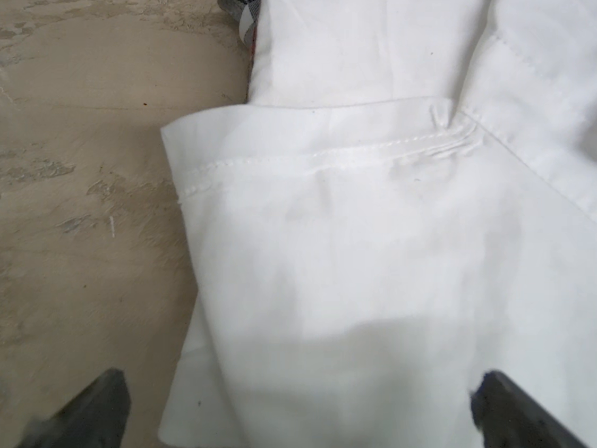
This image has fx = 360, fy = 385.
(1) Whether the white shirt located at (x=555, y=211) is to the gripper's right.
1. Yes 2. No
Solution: 1
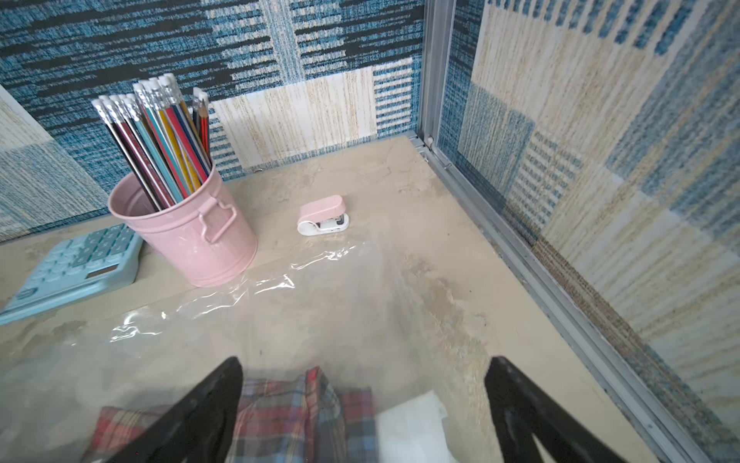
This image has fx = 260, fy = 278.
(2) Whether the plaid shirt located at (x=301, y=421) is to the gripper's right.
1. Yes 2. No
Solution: 2
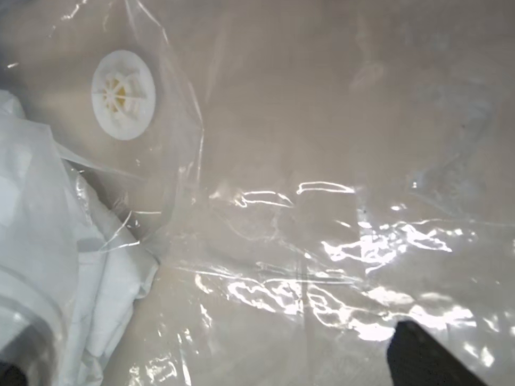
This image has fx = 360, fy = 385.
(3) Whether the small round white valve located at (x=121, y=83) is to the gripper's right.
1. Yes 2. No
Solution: 2
